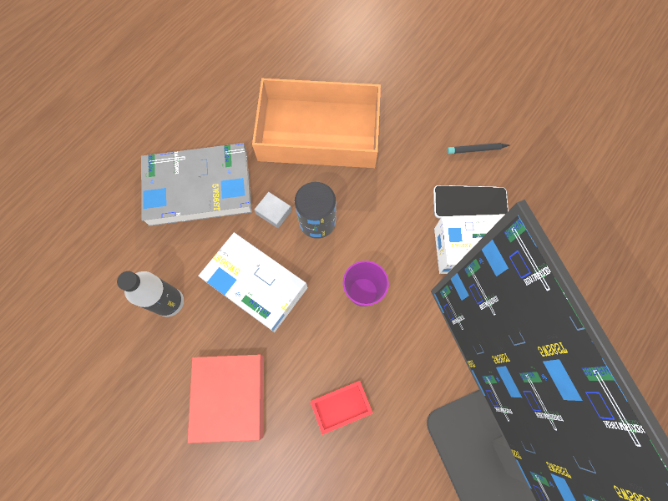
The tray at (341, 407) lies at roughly 0.774m from the camera.
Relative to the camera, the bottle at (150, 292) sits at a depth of 0.704m.
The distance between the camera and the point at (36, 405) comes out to 0.781m.
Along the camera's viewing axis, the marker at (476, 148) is 0.917m out.
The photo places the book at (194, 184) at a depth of 0.875m.
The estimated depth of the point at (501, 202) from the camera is 0.885m.
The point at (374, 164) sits 0.903m from the camera.
